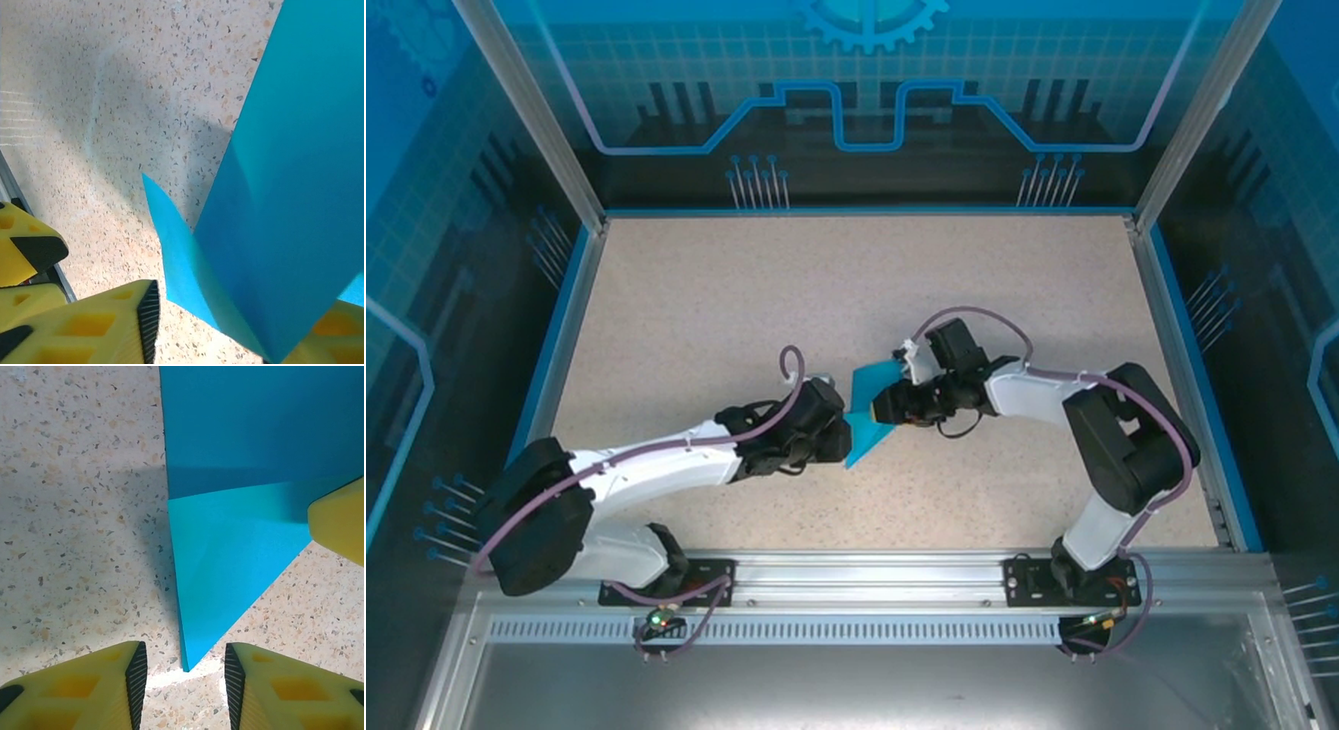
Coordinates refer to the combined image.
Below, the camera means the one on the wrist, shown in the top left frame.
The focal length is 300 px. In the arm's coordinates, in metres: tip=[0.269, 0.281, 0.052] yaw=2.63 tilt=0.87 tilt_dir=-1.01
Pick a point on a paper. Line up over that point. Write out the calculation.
Paper: pixel (325, 148)
Where the gripper would land: (285, 258)
Offset right in the image ≈ 0.019 m
Offset up in the image ≈ 0.044 m
Image right, in the arm's axes = (cos(yaw), sin(yaw)) = (cos(2.63), sin(2.63)) = (-0.872, 0.490)
Image up, in the arm's axes = (-sin(yaw), cos(yaw)) = (-0.490, -0.872)
Move = offset right · image right + offset up · image up = 0.019 · (-0.872, 0.490) + 0.044 · (-0.490, -0.872) = (-0.038, -0.029) m
New position = tip + move = (0.269, 0.281) + (-0.038, -0.029) = (0.231, 0.252) m
Distance to move = √((-0.038)² + (-0.029)²) = 0.048 m
Already lined up (within 0.02 m)? 0.048 ≥ 0.02, so no
